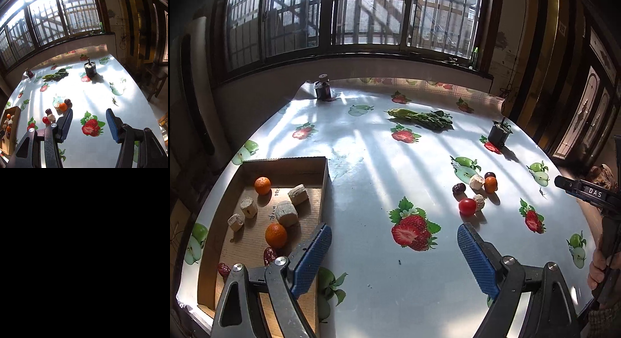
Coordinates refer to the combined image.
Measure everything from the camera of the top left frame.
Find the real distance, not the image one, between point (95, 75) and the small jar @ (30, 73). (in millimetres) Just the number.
648
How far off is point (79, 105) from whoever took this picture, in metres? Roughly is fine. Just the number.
0.29
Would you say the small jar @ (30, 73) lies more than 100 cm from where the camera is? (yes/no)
no
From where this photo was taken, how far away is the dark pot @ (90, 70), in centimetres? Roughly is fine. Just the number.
39
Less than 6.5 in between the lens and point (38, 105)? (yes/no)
no
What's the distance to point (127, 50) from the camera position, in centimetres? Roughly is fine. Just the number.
120
